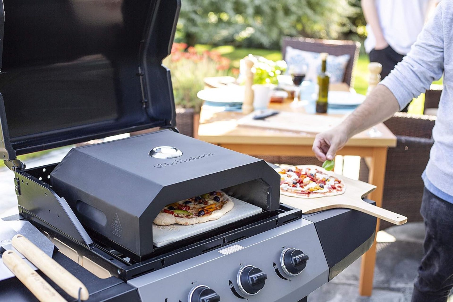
**Question:** Checking: how far is the wooden pizza peel from my camera right now? Reply in plain English.
**Answer:** About 1.94 m.

**Question:** Which is closest to the camera between the pizza oven box located at <154, 182> and the blue patterned cushion? Reply in plain English.
**Answer:** The nearer one is the pizza oven box.

